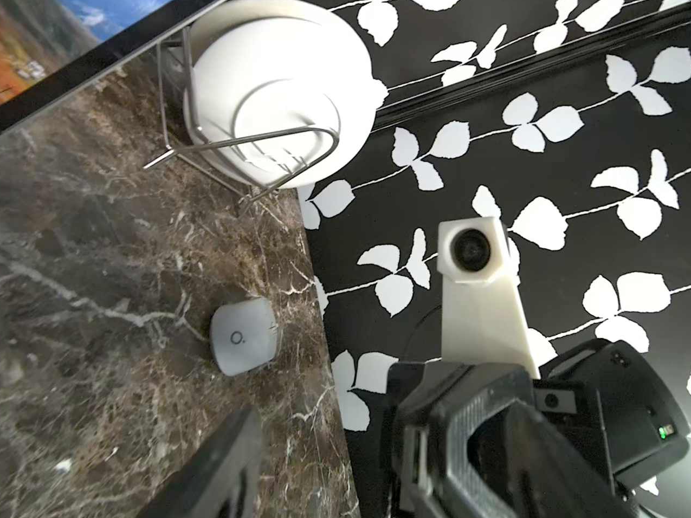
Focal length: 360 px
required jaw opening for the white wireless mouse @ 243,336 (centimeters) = 6.7
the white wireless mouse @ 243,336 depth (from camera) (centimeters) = 34.0
